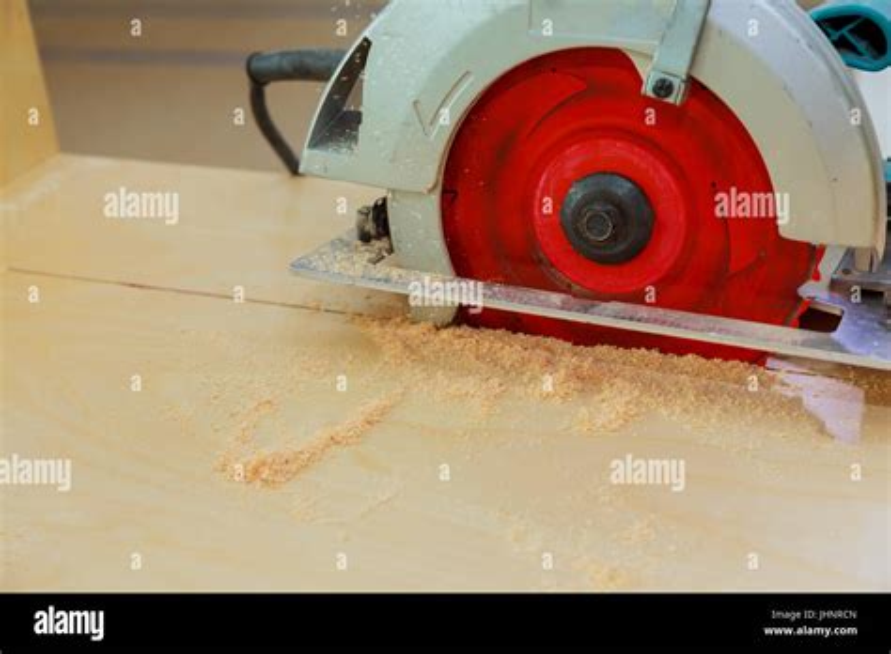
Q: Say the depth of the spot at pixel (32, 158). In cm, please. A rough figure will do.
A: 96 centimetres
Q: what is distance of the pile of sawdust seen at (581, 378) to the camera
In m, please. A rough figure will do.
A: 0.72 metres
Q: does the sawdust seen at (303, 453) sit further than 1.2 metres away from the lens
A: Nope
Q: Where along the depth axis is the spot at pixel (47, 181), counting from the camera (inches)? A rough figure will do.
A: 37 inches
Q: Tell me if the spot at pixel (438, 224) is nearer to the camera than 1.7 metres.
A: Yep
